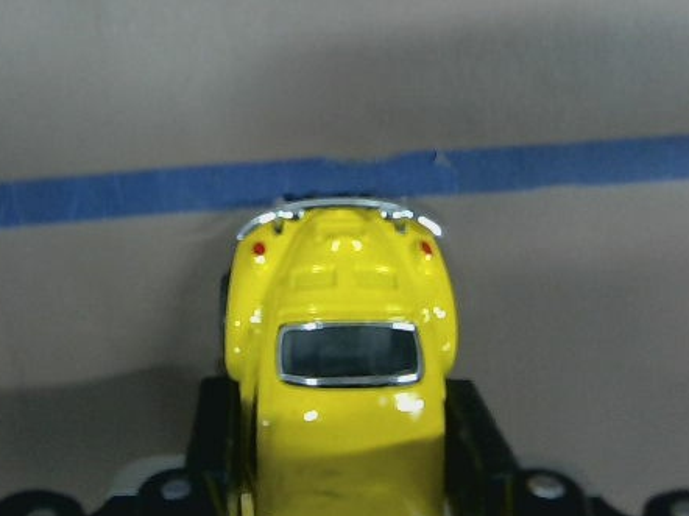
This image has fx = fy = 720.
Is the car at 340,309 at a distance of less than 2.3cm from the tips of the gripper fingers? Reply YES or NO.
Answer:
NO
